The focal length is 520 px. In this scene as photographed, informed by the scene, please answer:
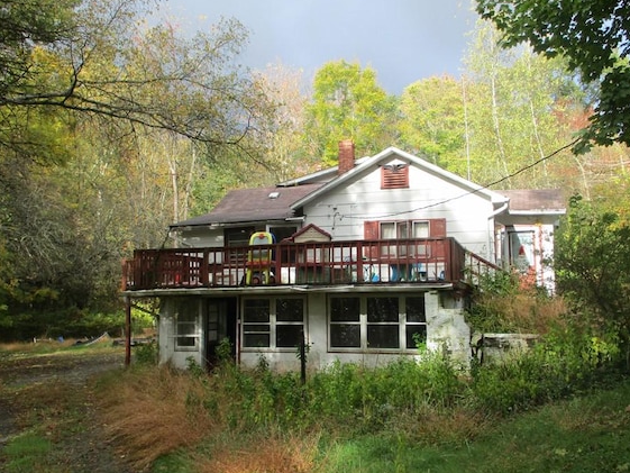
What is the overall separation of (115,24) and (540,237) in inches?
561

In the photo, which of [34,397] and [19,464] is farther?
[34,397]

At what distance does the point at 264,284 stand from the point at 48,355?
1575 centimetres

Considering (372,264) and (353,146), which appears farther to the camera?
(353,146)

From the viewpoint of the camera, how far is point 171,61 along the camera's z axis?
11.8 meters

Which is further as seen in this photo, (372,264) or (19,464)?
(372,264)

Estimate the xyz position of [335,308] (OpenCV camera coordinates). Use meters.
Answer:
(0.58, 2.04, 14.56)

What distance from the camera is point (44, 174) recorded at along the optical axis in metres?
23.1

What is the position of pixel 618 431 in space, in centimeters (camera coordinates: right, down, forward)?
(413, 266, 686)

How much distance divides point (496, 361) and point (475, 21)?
68.7ft

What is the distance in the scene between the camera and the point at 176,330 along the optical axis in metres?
16.0

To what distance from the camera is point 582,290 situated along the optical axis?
31.2ft

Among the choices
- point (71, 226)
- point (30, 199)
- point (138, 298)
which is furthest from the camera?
point (71, 226)

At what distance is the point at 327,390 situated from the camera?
30.9ft

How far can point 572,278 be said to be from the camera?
31.7 ft

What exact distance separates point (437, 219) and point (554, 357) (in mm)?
6720

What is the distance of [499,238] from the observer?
56.0 ft

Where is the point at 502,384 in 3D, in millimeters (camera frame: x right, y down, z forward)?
(3349, 2646, 9063)

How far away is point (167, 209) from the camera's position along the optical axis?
33.3 m

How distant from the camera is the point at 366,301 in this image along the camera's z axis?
46.4 ft

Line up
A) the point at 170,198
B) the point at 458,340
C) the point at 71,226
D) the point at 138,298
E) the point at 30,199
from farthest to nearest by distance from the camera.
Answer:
1. the point at 170,198
2. the point at 71,226
3. the point at 30,199
4. the point at 138,298
5. the point at 458,340

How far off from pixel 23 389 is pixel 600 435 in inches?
595

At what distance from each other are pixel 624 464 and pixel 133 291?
13.2 metres
